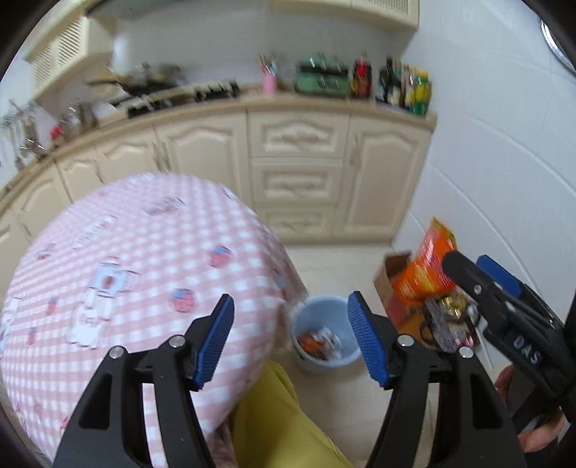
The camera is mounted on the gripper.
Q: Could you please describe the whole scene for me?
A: This is a kitchen with cream cabinets along the back and a table covered by a pale patterned cloth on the left. A light round container sits on the floor, with a bright orange-red bag and a brown bag to the right. Black gripper fingers show along the bottom and right edges.
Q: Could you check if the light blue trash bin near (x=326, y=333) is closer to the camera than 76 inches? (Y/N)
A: Y
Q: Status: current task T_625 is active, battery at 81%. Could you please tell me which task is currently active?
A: The currently active task is T_625.
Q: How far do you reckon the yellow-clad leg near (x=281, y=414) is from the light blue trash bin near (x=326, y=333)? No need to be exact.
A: They're about 23 inches apart.
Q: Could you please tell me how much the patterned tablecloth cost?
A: I can't tell from the photo.
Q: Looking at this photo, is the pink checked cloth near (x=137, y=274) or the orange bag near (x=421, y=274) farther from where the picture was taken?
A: The orange bag lies farther out.
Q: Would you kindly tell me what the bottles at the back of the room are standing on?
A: The kitchen counter.
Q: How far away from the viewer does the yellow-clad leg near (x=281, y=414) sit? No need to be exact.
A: It's 10 inches away.
